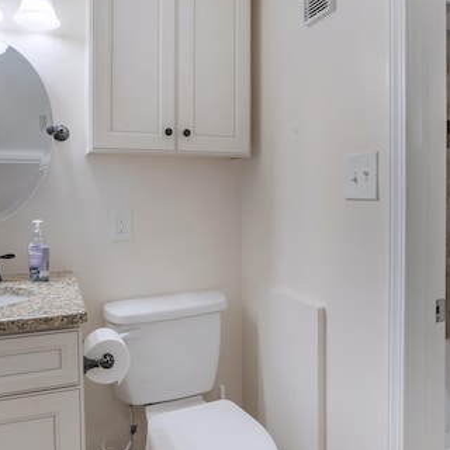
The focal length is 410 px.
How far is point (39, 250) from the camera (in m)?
1.496
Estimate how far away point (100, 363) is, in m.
1.297
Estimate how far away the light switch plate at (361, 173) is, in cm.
117.9
